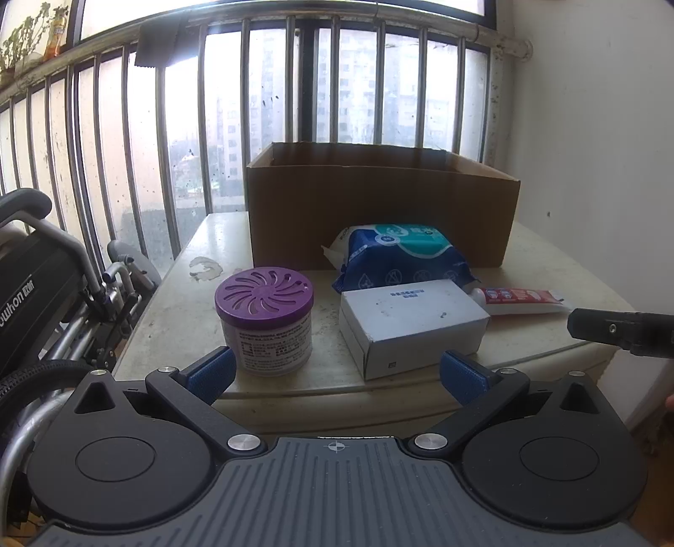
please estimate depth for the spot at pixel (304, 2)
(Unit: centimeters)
Roughly 56.1 centimeters.
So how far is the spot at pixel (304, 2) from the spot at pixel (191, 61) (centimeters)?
approx 33.1 centimeters
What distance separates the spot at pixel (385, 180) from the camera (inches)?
It's about 11.2 inches away.
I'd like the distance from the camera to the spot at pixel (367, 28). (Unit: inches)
Its depth is about 25.4 inches.
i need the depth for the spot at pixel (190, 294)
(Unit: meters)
Estimated at 0.282 meters.
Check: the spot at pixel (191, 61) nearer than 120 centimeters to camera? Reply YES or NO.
YES
